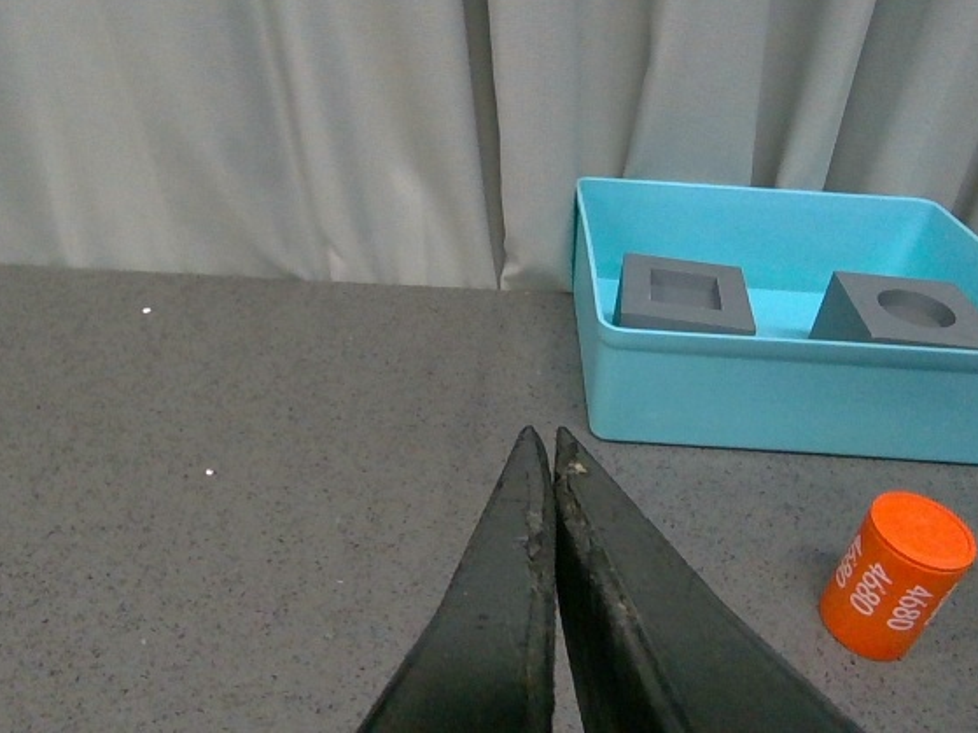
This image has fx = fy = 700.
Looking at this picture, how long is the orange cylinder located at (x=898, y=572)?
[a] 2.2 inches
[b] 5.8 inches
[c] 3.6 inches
c
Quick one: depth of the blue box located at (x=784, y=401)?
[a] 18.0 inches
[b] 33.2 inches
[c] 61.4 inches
a
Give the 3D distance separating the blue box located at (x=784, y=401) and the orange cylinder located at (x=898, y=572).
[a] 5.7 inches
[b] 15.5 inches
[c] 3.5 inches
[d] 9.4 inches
a
